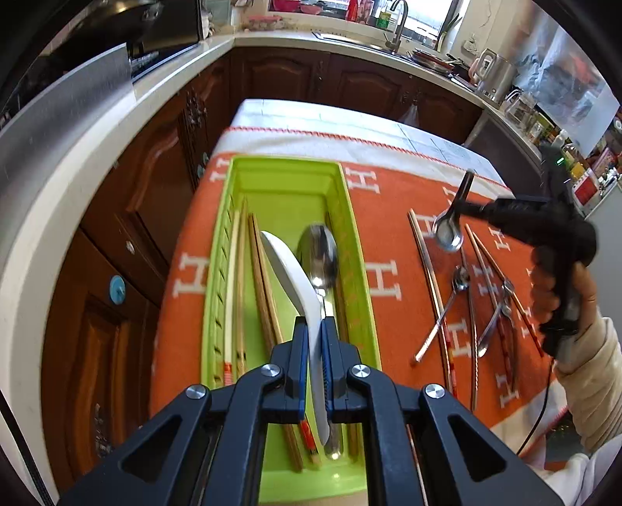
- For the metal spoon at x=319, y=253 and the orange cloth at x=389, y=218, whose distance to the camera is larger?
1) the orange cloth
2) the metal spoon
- 1) the orange cloth
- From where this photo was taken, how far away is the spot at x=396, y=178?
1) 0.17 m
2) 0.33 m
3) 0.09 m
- 2) 0.33 m
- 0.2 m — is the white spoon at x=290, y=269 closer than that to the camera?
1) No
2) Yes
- 2) Yes
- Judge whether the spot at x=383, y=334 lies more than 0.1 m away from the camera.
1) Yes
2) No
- 1) Yes
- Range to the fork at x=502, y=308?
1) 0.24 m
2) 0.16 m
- 1) 0.24 m
